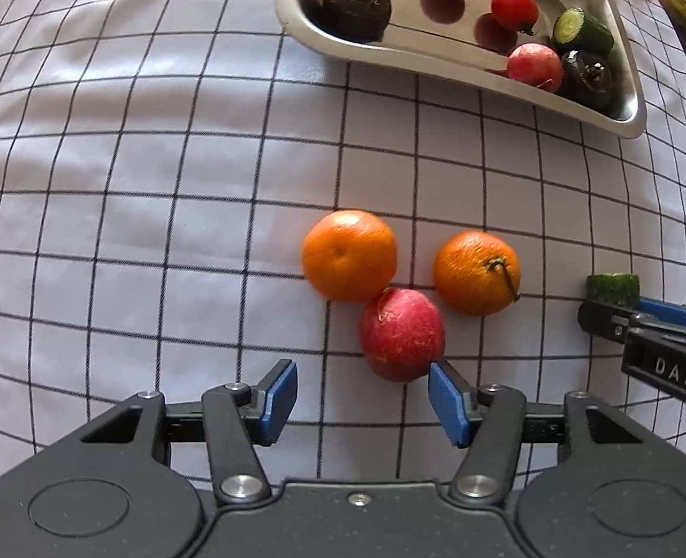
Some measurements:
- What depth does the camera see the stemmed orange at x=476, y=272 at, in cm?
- Maybe 17.4 cm.
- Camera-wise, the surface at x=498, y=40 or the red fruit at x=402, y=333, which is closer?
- It's the red fruit at x=402, y=333.
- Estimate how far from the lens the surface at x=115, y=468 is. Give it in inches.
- The camera is 2.3 in from the surface at x=115, y=468.
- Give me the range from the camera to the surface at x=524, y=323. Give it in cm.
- Maybe 20.8 cm.
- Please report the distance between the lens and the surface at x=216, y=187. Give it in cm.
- It's 19.1 cm away.
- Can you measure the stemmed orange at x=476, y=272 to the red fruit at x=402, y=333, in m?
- Best guess: 0.046 m.
